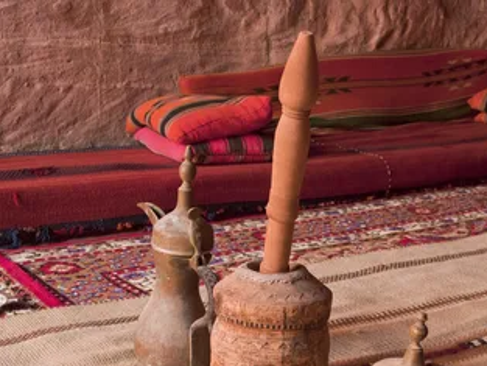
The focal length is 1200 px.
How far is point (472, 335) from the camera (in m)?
2.168
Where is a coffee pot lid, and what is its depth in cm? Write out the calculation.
Position in the image: (184, 220)
Edge pixels: (181, 256), (190, 148)
Size in pixels = sqrt((190 - 181)**2 + (256 - 148)**2) = 108 px
True size ~ 16.4 cm
Distance from the camera = focal length * true size / size in pixels = 1200 * 16.4 / 108 = 182.2 cm
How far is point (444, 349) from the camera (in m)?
2.103
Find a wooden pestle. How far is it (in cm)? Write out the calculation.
Position in the image: (290, 154)
Edge pixels: (271, 273), (305, 33)
Size in pixels = sqrt((305 - 271)**2 + (273 - 33)**2) = 242 px
True size ~ 33.9 cm
Distance from the camera = focal length * true size / size in pixels = 1200 * 33.9 / 242 = 168.1 cm
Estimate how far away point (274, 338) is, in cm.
169.8
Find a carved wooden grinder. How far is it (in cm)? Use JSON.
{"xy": [276, 288], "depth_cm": 169.5}
